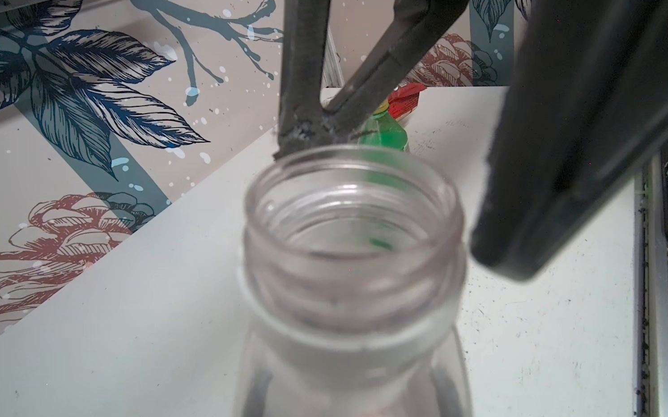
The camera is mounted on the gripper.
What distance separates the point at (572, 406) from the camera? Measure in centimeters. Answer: 21.8 cm
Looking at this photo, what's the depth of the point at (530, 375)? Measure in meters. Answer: 0.239 m
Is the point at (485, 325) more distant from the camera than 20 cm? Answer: Yes
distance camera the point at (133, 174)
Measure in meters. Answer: 0.608 m
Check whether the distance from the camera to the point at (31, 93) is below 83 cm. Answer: Yes
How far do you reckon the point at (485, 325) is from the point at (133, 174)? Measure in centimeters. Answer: 64.4 cm
